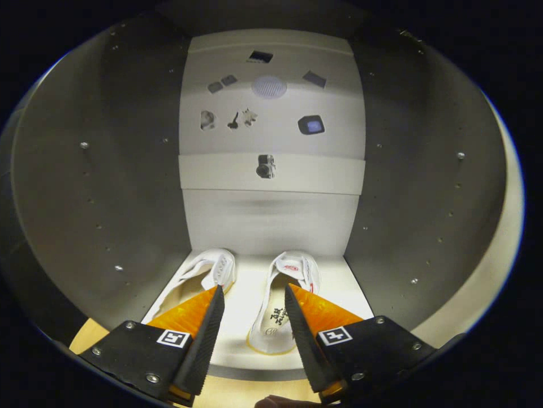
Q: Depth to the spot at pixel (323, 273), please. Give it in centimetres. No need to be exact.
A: 31 centimetres
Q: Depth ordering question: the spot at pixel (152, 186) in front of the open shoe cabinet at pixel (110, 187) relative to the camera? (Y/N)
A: N
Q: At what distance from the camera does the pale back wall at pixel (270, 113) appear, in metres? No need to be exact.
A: 0.28 metres
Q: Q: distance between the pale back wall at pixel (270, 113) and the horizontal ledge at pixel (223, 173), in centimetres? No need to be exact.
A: 15 centimetres
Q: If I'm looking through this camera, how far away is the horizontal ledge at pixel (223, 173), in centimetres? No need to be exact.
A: 31 centimetres
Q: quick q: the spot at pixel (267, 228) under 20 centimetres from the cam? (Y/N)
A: N
